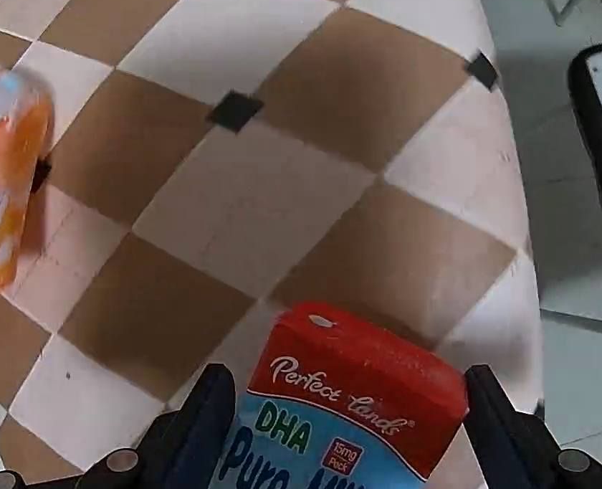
Question: Give an estimate of the distance between the spot at (586, 58) and the spot at (244, 69).
A: 0.146 m
B: 0.080 m
C: 0.265 m
D: 0.481 m
Answer: D

Question: How far off is the spot at (297, 124) from whoever took this picture?
A: 0.263 m
B: 0.031 m
C: 0.129 m
D: 0.063 m
Answer: C

Question: Which object, the spot at (586, 58) or the spot at (112, 391), has more distance to the camera?
A: the spot at (112, 391)
B: the spot at (586, 58)
Answer: B

Question: Note to self: check how much farther the spot at (244, 69) is from the camera than the spot at (345, 379).
A: 0.079 m
B: 0.038 m
C: 0.164 m
Answer: B

